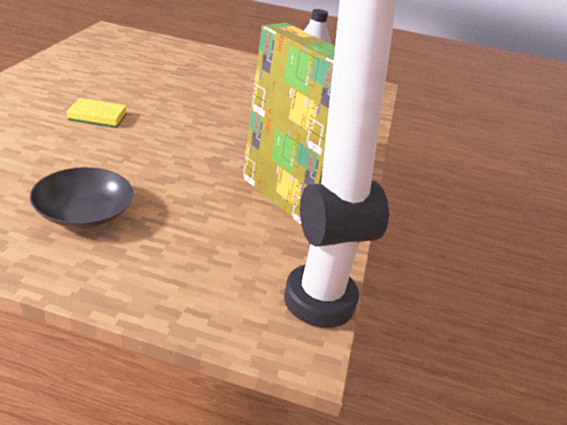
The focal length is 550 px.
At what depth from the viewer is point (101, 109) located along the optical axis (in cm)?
119.8

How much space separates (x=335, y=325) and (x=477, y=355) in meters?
1.345

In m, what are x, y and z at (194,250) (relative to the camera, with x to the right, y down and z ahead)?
(-0.147, 0.062, 0.895)

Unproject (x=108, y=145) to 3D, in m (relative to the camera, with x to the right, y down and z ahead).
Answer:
(-0.366, -0.140, 1.123)

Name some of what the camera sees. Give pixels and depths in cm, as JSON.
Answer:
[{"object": "bowl", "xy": [81, 197], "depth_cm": 95.8}, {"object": "sponge", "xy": [97, 112], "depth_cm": 118.2}, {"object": "box", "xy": [289, 114], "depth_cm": 93.7}]

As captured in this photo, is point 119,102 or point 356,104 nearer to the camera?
point 356,104

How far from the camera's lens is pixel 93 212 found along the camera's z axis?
36.48 inches

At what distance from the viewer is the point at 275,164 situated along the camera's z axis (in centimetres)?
100.4

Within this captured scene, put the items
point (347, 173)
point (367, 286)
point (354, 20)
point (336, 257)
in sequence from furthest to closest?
point (367, 286)
point (336, 257)
point (347, 173)
point (354, 20)

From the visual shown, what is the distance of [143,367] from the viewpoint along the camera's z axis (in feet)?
5.519

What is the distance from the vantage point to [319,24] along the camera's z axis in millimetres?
1023

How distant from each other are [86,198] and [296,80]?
1.388 ft

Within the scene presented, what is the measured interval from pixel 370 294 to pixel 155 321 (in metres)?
1.469

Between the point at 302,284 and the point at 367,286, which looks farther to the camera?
the point at 367,286

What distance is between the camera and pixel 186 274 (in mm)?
844

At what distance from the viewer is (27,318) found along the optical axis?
1760mm

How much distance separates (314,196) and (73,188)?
0.484 m

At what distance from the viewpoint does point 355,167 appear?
0.687m
